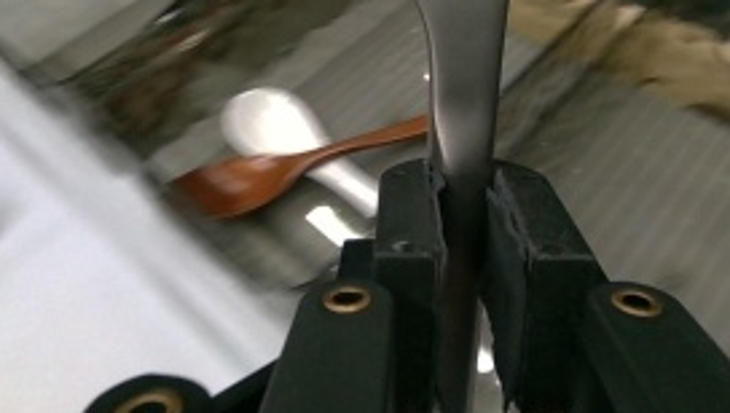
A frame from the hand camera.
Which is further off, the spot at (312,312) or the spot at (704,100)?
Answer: the spot at (704,100)
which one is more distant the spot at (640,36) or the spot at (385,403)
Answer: the spot at (640,36)
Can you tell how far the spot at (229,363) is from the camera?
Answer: 282 mm
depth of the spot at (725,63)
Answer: 308 mm
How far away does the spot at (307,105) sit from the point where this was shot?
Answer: 370 mm
